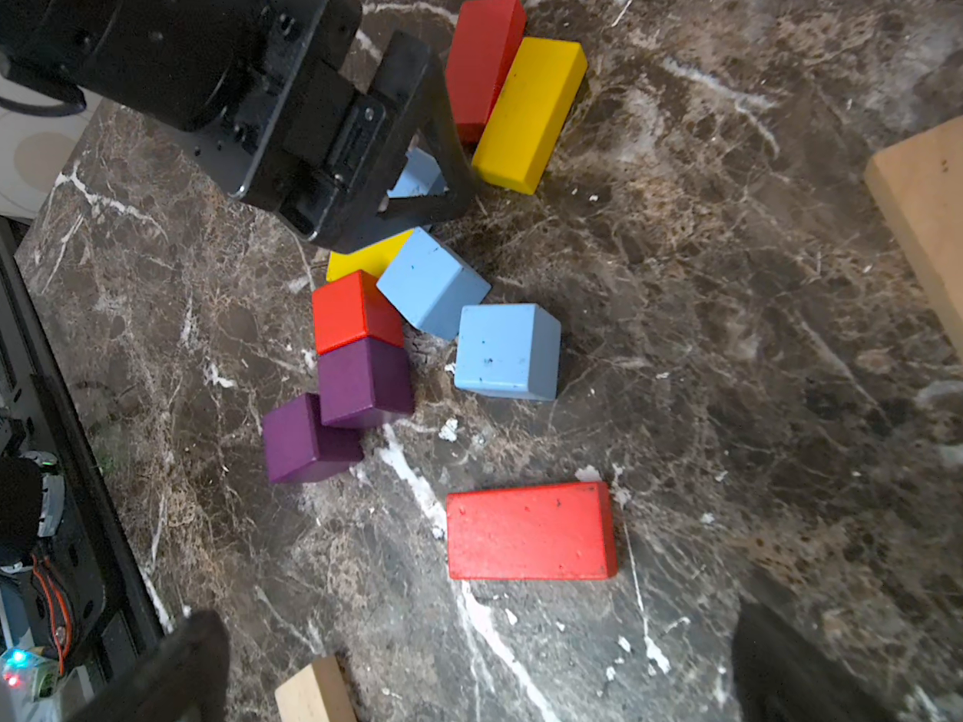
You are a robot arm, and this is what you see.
To aim the TCP right at the blue cube seen at x=431, y=277, is that up or down in the image? Tell me briefly. Answer: Direction: up.
In the approach direction, what's the distance between the fingertips and the blue cube seen at x=431, y=277? Give it in cm. Tell me briefly. Answer: Close to 13.2 centimetres.
which way to nudge the arm for the blue cube seen at x=431, y=277, left or right
Tell me briefly. Answer: left
